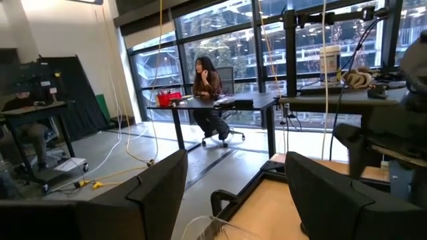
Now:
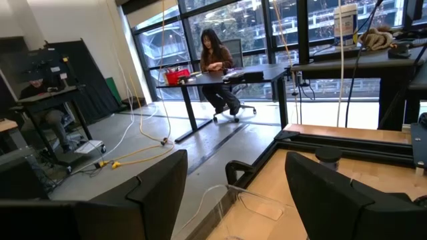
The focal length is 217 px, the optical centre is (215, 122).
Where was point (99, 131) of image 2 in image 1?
[83, 148]
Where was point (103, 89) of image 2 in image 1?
[92, 106]
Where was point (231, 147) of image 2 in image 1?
[218, 173]
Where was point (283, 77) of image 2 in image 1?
[272, 106]
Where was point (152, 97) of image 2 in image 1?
[142, 117]
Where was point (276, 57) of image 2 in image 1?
[266, 85]
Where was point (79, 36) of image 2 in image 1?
[74, 52]
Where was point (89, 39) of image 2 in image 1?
[83, 55]
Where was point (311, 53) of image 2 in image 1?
[298, 86]
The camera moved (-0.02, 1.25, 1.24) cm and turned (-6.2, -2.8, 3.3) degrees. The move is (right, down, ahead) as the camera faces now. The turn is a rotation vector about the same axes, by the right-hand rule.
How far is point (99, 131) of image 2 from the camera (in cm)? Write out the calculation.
In image 1: (83, 148)
Lens distortion: small
Without the rotation = (83, 148) rotated by (6.2, 2.8, -3.3) degrees = (99, 131)
Disparity in x = 99 - 99 = 0 px, too small to triangulate
Depth by eye: about 398.3 cm
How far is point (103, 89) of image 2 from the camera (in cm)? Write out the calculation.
In image 1: (92, 106)
Lens distortion: small
Without the rotation = (92, 106) rotated by (6.2, 2.8, -3.3) degrees = (103, 90)
Disparity in y = 90 - 89 = 1 px, too small to triangulate
Depth by eye: about 464.0 cm
